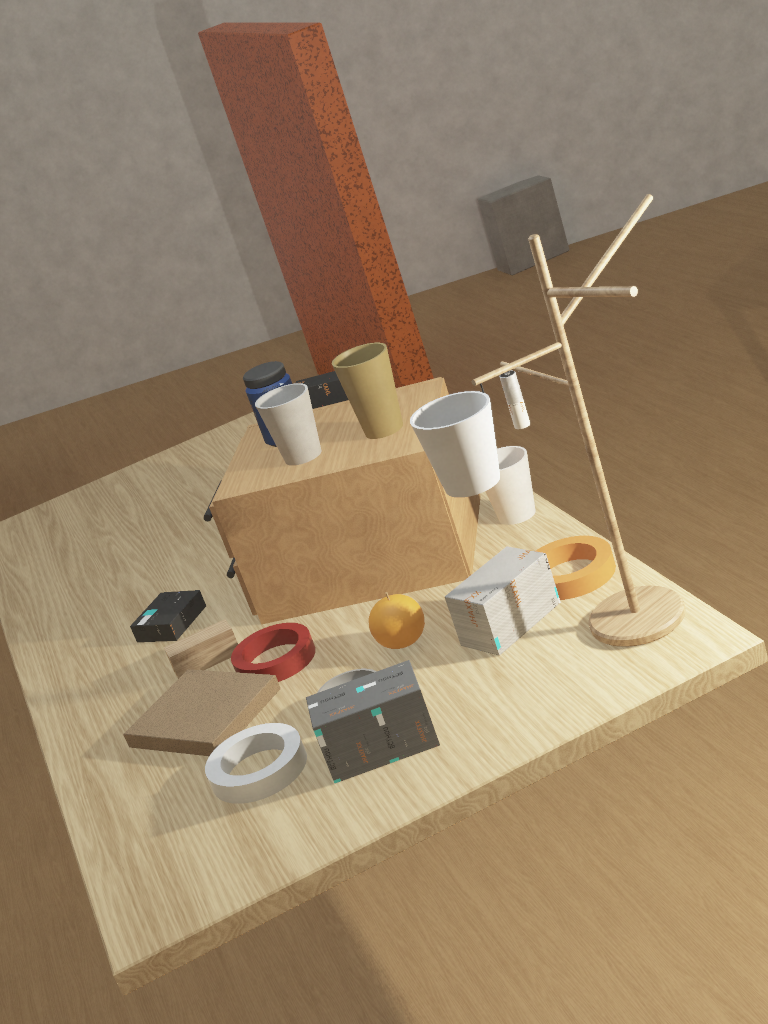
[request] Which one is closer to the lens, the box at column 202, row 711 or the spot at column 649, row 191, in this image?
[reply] the box at column 202, row 711
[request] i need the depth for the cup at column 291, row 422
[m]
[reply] 1.85 m
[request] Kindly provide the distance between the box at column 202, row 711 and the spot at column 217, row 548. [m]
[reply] 0.50 m
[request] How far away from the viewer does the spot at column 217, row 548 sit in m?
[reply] 2.21 m
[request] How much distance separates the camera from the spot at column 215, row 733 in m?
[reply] 1.69 m
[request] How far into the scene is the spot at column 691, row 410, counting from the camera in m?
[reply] 3.58 m
